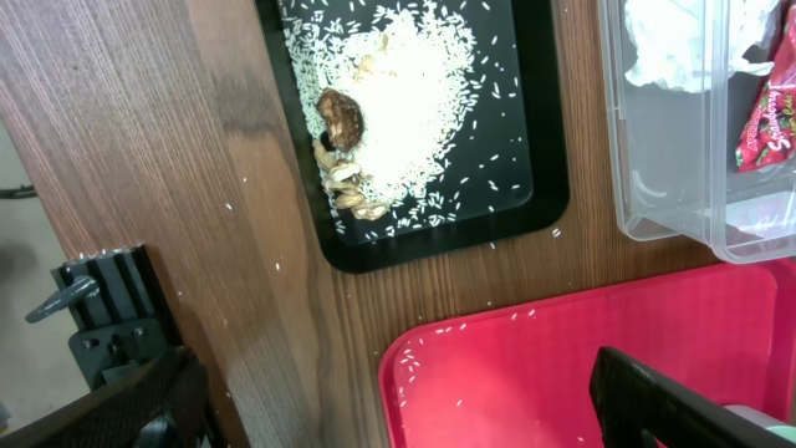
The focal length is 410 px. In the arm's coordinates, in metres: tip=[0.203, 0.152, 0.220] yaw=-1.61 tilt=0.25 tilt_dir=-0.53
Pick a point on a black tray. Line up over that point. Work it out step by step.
Black tray: pixel (531, 207)
Going straight down, the gripper lands at: (363, 199)
Error right in the picture ≈ 0.141 m
Error up in the picture ≈ -0.007 m
Picture right, in the arm's axes = (cos(yaw), sin(yaw)) = (cos(-1.61), sin(-1.61)) = (-0.039, -0.999)
Picture up, in the arm's axes = (-sin(yaw), cos(yaw)) = (0.999, -0.039)
Move = error right × picture right + error up × picture up = 0.141 × (-0.039, -0.999) + (-0.007) × (0.999, -0.039) = (-0.012, -0.141) m
Goal = tip + move = (0.203, 0.152) + (-0.012, -0.141) = (0.191, 0.011) m
Distance to move = √((-0.012)² + (-0.141)²) = 0.142 m
Lined up before moving (within 0.02 m)? 0.142 ≥ 0.02, so no
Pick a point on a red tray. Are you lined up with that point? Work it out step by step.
Red tray: pixel (485, 373)
Going straight down, the gripper lands at: (363, 199)
Error right in the picture ≈ 0.114 m
Error up in the picture ≈ -0.169 m
Picture right, in the arm's axes = (cos(yaw), sin(yaw)) = (cos(-1.61), sin(-1.61)) = (-0.039, -0.999)
Picture up, in the arm's axes = (-sin(yaw), cos(yaw)) = (0.999, -0.039)
Move = error right × picture right + error up × picture up = 0.114 × (-0.039, -0.999) + (-0.169) × (0.999, -0.039) = (-0.173, -0.107) m
Goal = tip + move = (0.203, 0.152) + (-0.173, -0.107) = (0.030, 0.045) m
Distance to move = √((-0.173)² + (-0.107)²) = 0.203 m
Lined up (within 0.02 m)? 0.203 ≥ 0.02, so no
